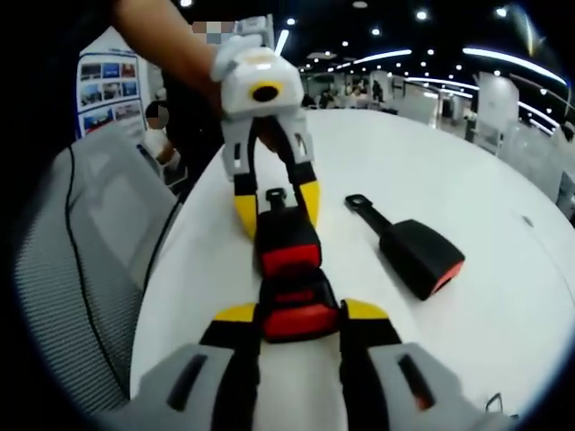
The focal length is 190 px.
**Question:** Depth to point (411, 169), please.
(A) 56.6 cm
(B) 17.5 cm
(C) 101.7 cm
(D) 31.5 cm
**Answer:** (D) 31.5 cm

**Question:** Estimate the real-world distance between point (429, 155) and point (137, 175).
(A) 131.8 cm
(B) 62.6 cm
**Answer:** (B) 62.6 cm

**Question:** Next: point (282, 72) or point (245, 260), which is closer to the camera?
(A) point (282, 72)
(B) point (245, 260)
**Answer:** (A) point (282, 72)

**Question:** Need the closer of point (429, 155) and point (137, 175) to the camera.
(A) point (137, 175)
(B) point (429, 155)
**Answer:** (A) point (137, 175)

